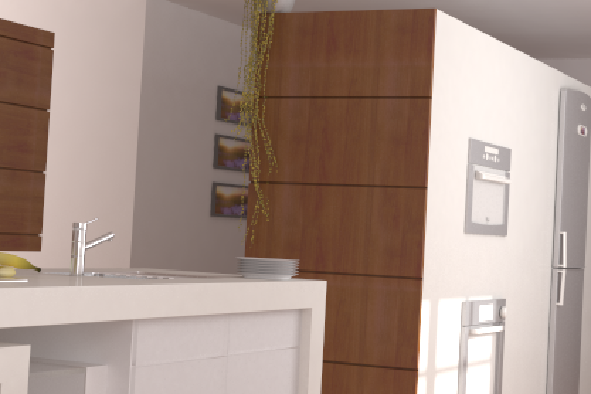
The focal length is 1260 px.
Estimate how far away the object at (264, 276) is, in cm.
464.5
